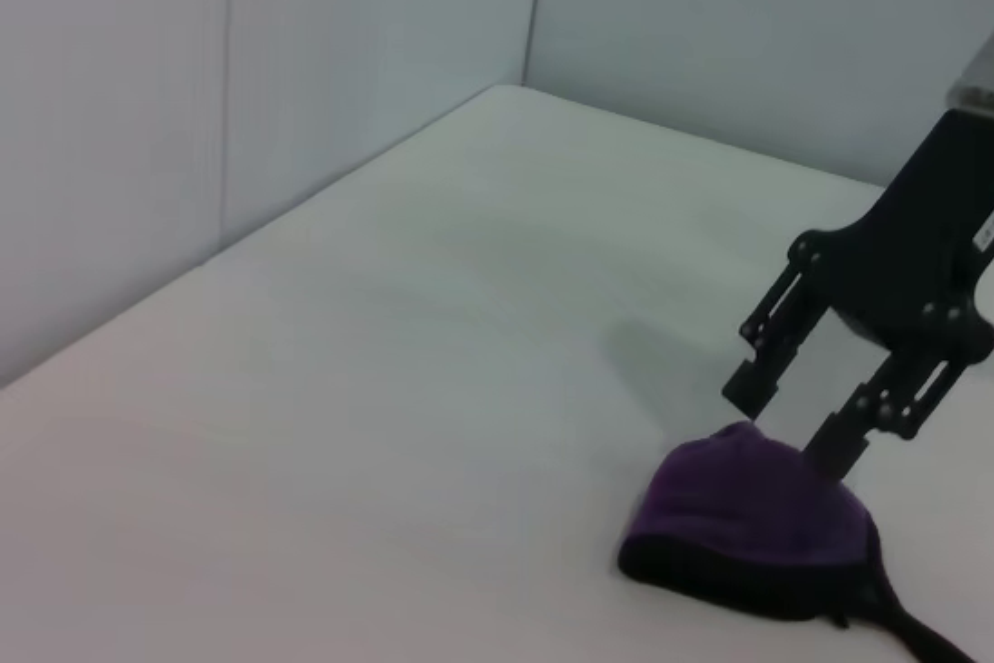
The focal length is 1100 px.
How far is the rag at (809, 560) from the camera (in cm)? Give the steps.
Physical size ~ 5.7 cm
Edges: (791, 620), (834, 479)
Size in the image = sqrt((834 - 791)**2 + (620 - 479)**2) = 147 px
Depth = focal length * physical size / size in the image = 1100 * 5.7 / 147 = 42.7 cm
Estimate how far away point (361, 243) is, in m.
0.599
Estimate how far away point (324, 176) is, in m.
0.642
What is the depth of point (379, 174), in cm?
67.7
